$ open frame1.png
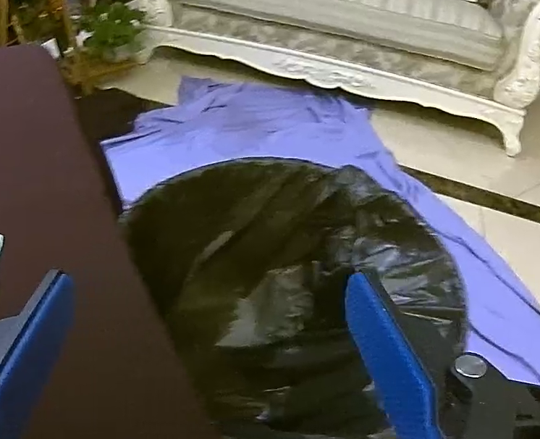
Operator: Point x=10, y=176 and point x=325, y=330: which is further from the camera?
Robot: point x=325, y=330
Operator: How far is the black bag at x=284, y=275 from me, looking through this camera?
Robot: 46.3 centimetres
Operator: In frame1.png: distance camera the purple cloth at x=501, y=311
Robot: 99.5 centimetres
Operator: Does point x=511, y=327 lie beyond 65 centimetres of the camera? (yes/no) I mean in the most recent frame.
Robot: yes
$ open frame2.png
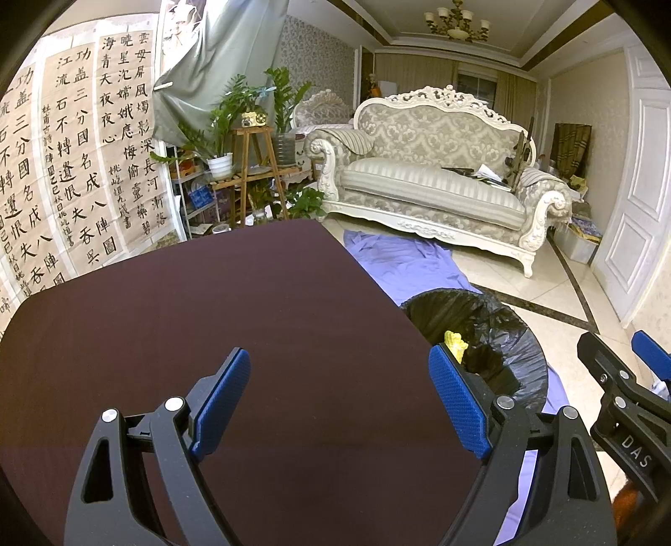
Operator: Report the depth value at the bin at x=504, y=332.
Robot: 38.8 centimetres
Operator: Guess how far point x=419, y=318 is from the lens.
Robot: 42.7 centimetres
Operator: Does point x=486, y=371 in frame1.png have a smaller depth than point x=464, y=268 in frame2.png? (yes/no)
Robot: yes
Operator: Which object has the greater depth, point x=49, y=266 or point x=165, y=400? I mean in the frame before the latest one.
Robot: point x=49, y=266
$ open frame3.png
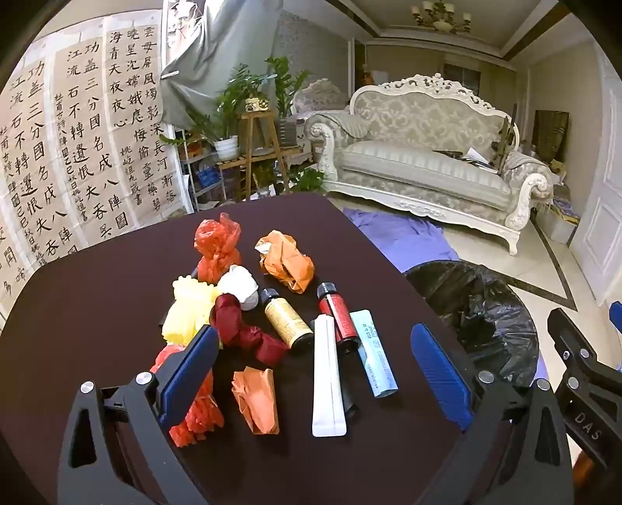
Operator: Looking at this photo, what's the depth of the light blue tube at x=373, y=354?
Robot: 17.7 centimetres
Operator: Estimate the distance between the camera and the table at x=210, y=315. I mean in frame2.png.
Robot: 26.7 centimetres
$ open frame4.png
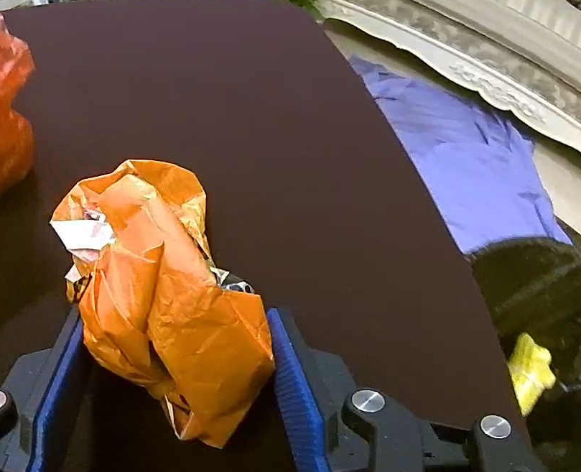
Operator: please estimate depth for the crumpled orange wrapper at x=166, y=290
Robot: 9.1 centimetres
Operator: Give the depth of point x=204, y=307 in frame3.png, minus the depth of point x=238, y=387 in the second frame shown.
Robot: 8.1 centimetres
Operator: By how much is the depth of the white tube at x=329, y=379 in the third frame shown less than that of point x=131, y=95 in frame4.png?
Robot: 5.7 centimetres
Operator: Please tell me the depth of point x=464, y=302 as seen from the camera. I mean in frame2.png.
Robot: 42.5 centimetres
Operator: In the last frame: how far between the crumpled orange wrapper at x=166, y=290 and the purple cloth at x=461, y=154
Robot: 133.7 centimetres
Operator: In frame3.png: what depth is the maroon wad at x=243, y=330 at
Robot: 16.9 centimetres
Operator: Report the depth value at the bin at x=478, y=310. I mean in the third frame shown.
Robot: 36.2 centimetres
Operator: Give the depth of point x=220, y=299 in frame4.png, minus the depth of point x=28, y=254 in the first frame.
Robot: -11.7 centimetres
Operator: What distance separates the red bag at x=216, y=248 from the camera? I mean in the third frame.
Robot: 23.1 centimetres
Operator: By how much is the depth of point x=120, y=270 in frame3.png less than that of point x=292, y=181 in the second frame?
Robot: 233.0 centimetres
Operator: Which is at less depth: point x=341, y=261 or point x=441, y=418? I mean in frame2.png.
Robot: point x=441, y=418
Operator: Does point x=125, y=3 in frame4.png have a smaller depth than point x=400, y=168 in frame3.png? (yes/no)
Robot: yes
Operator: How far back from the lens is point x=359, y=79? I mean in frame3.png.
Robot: 390.8 centimetres
